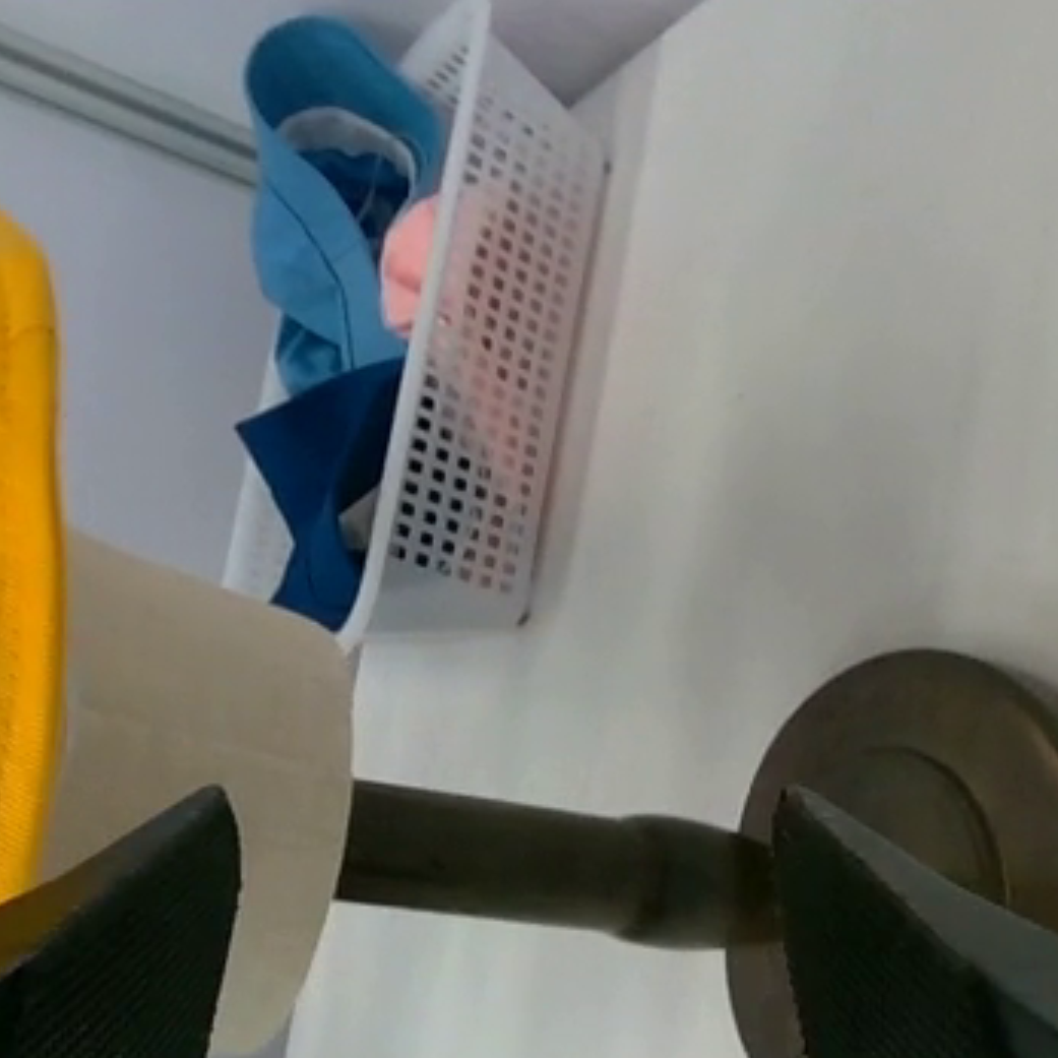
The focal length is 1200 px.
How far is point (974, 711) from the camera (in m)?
0.334
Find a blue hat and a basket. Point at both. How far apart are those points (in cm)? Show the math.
Blue hat: pixel (346, 135), depth ≈ 69.9 cm
Basket: pixel (483, 394), depth ≈ 58.7 cm
Difference across the image ≈ 19.8 cm
Depth difference = 69.9 − 58.7 = 11.2 cm
Distance = √(difference across the image² + depth difference²) = √(19.8² + 11.2²) = 22.7 cm
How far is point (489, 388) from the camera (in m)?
0.590
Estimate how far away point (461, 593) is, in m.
0.582
